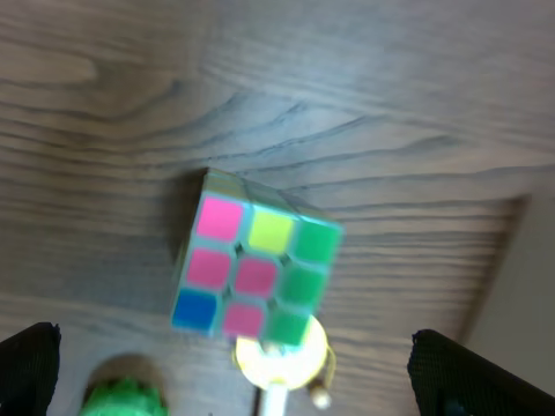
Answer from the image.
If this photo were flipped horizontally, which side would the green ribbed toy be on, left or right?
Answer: right
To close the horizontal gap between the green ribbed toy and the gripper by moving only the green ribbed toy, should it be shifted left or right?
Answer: right
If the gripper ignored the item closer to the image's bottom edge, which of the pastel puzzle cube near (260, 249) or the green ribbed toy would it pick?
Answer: the pastel puzzle cube
